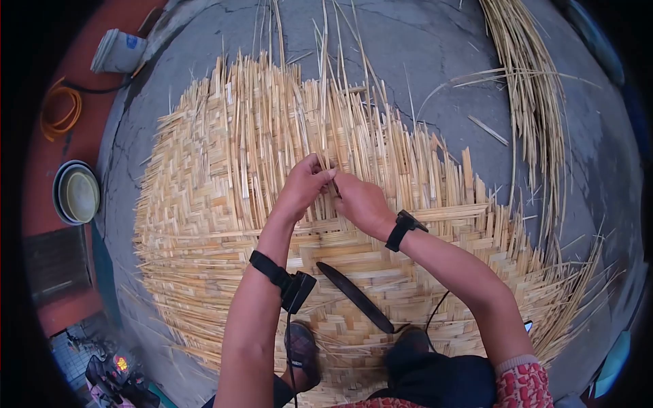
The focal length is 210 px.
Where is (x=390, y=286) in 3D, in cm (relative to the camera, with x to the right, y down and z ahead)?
(11.5, 16.2, 44.8)

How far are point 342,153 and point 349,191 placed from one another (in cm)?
12.4

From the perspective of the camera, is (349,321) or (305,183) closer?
(305,183)

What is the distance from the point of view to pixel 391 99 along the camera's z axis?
0.42 meters

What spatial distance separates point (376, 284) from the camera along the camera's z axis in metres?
0.46

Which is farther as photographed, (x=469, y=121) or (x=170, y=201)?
(x=170, y=201)

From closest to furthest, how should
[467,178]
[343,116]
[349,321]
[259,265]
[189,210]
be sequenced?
1. [259,265]
2. [467,178]
3. [343,116]
4. [349,321]
5. [189,210]

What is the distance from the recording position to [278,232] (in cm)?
29.2

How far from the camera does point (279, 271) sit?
0.29 metres

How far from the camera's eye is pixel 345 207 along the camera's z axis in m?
0.37

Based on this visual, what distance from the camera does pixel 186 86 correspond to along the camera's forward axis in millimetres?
508

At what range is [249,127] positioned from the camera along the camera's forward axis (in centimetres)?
46.5

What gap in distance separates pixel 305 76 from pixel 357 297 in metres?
0.56

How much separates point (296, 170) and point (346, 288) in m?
0.28

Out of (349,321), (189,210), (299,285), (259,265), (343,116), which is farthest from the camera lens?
(189,210)

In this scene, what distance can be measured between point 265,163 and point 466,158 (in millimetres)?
452

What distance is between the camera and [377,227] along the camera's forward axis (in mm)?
342

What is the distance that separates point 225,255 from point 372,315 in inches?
16.62

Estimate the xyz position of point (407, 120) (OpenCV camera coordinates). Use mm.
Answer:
(152, -213, 420)

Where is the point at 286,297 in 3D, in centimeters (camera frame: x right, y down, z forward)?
(-8.1, 12.4, 29.0)

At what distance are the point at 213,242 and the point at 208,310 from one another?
26.0 centimetres

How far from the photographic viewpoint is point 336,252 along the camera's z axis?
45.7 centimetres
